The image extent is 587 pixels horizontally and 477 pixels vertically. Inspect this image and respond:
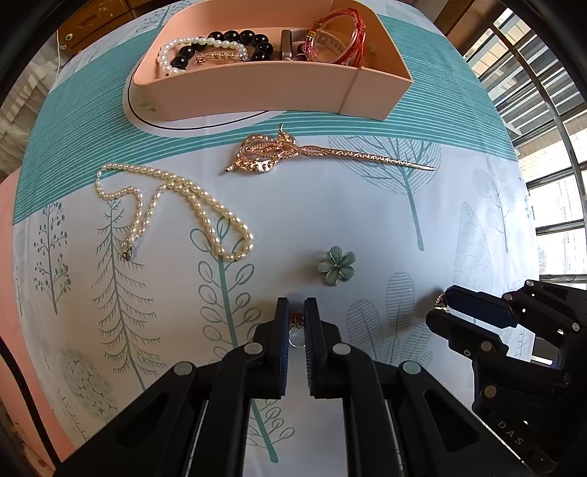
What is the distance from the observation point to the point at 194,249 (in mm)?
128

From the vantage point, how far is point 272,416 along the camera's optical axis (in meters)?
0.125

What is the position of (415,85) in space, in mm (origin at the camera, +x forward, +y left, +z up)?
(150, -119, 156)

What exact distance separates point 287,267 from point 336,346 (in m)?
0.062

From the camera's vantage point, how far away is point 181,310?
0.126 meters

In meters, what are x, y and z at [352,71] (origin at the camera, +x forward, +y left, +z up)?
(0.095, -0.034, 0.100)

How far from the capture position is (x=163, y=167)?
0.426 feet

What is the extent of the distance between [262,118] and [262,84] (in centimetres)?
2.9

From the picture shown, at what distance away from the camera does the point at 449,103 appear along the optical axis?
15.2cm

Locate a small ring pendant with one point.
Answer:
(296, 332)

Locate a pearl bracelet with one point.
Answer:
(225, 44)

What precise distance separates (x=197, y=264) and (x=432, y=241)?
159 mm

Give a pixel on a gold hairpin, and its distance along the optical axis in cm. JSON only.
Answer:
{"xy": [293, 150], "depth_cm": 13.0}

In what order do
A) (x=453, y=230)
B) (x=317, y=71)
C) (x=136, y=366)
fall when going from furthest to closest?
(x=453, y=230) > (x=136, y=366) > (x=317, y=71)

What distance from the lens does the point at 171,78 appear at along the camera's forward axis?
8.8cm

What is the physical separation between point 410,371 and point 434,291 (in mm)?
98

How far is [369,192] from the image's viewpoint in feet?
0.453

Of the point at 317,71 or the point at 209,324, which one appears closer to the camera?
the point at 317,71

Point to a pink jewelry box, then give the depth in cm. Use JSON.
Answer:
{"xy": [256, 84], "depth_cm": 10.9}

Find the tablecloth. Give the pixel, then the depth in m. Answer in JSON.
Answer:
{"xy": [367, 219], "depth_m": 0.137}

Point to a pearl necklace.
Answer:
(199,211)

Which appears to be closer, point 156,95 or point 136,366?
point 156,95

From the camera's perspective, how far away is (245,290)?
129 mm
